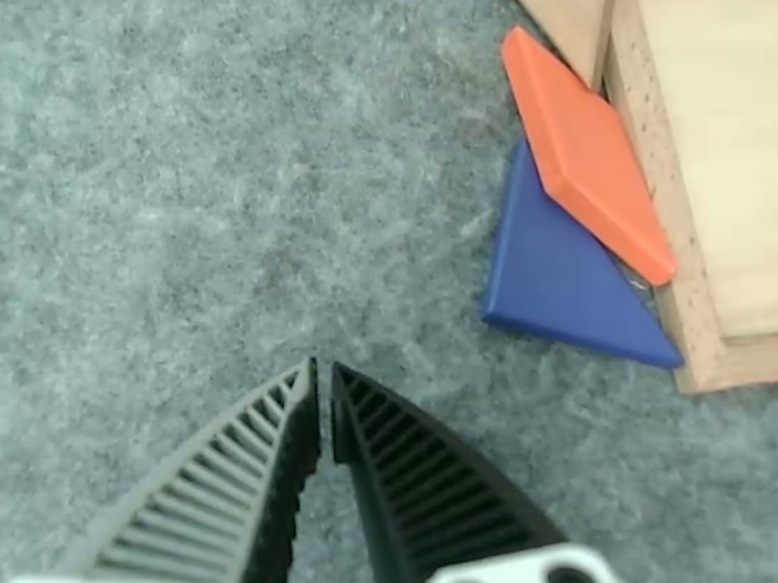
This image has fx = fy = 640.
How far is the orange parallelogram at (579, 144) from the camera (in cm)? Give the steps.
Physical size ≈ 5.7 cm
Opposite edges: (540, 44), (625, 261)
Size in the image = sqrt((625 - 540)^2 + (261 - 44)^2) = 233 px
Distance from the camera = focal length * physical size / size in the image = 640 * 5.7 / 233 = 15.7 cm
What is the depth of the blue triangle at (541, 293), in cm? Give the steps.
Physical size ≈ 3.1 cm
Opposite edges: (498, 325), (604, 249)
Size in the image = sqrt((604 - 498)^2 + (325 - 249)^2) = 130 px
Distance from the camera = focal length * physical size / size in the image = 640 * 3.1 / 130 = 15.3 cm
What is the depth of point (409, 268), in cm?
15.5
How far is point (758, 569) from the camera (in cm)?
15.0
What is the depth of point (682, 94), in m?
0.161
